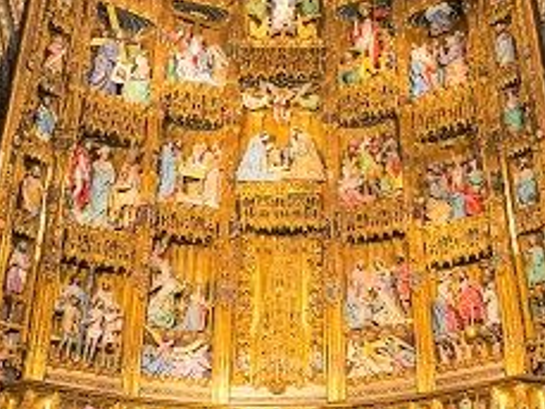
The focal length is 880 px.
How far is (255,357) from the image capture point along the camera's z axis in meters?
20.1

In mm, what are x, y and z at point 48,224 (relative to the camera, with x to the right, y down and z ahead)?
(-4909, 399, 19650)

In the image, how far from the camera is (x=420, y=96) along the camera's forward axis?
866 inches

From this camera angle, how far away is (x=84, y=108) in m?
21.3

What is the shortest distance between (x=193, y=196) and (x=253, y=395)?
502 centimetres

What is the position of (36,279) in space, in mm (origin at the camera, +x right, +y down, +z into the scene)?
(-4966, 1532, 19000)

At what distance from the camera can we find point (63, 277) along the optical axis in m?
19.5

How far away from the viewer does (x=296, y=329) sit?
2038 cm

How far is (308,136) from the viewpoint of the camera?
883 inches

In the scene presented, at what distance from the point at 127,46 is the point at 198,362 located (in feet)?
27.7

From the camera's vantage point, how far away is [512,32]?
20.6 metres

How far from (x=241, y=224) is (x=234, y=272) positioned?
1.20 m

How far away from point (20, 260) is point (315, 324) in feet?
21.7

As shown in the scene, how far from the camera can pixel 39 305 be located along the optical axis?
61.6 feet

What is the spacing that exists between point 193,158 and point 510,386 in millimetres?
9294

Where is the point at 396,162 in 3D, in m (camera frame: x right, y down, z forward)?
(3.04, -1.06, 21.66)

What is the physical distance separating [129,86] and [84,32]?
178cm

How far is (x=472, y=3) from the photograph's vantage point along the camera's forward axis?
21.9m
